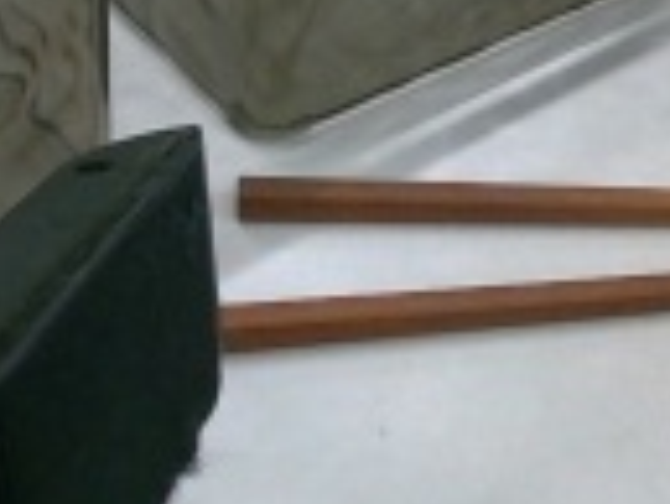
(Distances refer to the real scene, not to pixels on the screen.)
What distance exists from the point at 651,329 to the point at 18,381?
0.176 meters

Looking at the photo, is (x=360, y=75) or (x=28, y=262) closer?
(x=28, y=262)

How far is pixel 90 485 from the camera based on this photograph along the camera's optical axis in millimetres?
80

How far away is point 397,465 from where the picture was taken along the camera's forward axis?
0.202m

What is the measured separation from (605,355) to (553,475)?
30 mm

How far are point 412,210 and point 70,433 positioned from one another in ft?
0.552

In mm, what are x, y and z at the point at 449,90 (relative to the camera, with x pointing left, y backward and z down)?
(-28, -271, -39)

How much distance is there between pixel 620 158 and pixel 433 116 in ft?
0.149

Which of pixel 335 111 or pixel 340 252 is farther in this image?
pixel 335 111

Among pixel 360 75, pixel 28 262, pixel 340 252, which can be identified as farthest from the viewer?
pixel 360 75

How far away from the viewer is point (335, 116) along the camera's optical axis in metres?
0.261

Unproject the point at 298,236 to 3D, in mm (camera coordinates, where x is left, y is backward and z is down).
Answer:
(6, -236, -4)

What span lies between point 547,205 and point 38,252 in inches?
6.92

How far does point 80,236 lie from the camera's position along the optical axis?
0.270ft

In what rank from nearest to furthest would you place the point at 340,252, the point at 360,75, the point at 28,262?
the point at 28,262
the point at 340,252
the point at 360,75

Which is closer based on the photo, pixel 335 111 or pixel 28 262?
pixel 28 262

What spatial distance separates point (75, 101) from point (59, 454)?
0.450 ft

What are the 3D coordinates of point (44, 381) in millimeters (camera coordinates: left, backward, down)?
(17, -73, 7)

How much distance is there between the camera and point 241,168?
0.248 m

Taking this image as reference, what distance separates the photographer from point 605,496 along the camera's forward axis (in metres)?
0.200

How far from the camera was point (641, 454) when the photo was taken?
0.205 metres

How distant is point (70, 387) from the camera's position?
77mm

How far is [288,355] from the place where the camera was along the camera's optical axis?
0.215 m
